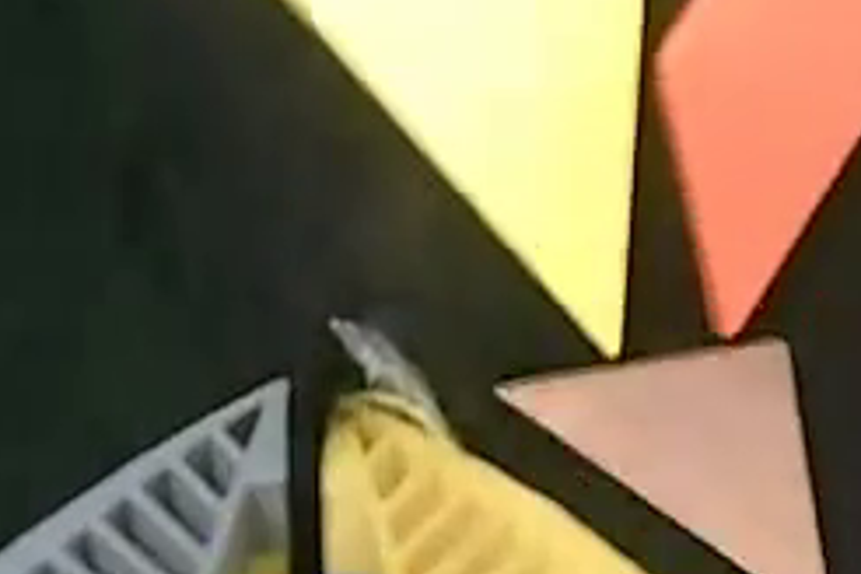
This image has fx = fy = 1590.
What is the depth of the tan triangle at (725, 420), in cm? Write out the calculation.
Real size ≈ 2.4 cm
Edge pixels: (662, 510), (782, 342)
Size in the image = √((782 - 662)² + (510 - 342)²) = 206 px
Distance from the camera = focal length × real size / size in the image = 1590 × 2.4 / 206 = 18.5 cm
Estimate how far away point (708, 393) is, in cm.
18.4
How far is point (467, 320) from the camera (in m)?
0.187
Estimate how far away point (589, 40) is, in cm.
18.2
